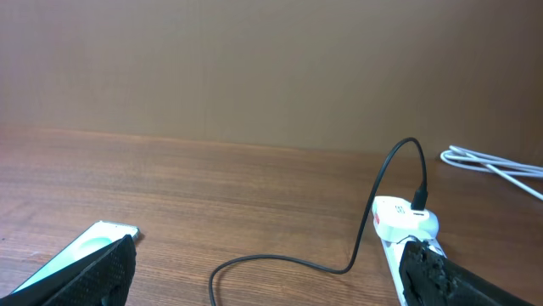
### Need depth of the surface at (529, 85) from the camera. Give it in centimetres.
54.0

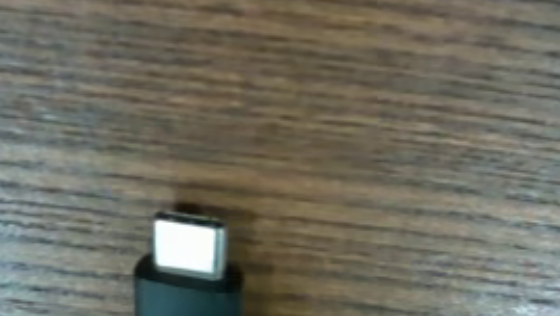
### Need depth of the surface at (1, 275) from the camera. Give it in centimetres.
7.8

